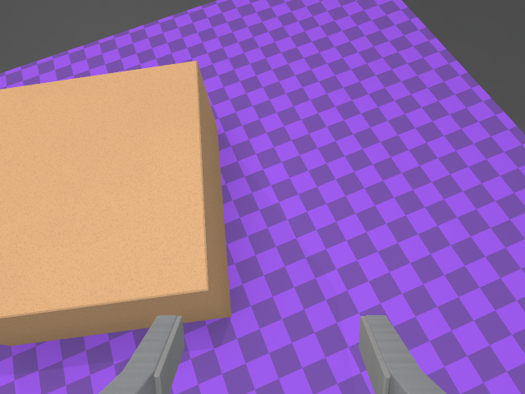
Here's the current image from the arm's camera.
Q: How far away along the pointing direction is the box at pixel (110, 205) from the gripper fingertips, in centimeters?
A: 10.7 centimeters
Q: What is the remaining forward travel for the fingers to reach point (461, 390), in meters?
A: 0.092 meters
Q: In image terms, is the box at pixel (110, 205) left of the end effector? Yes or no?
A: yes
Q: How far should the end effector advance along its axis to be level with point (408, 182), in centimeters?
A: 19.1 centimeters
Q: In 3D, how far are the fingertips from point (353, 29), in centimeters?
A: 34.9 centimeters
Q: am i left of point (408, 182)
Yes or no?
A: yes
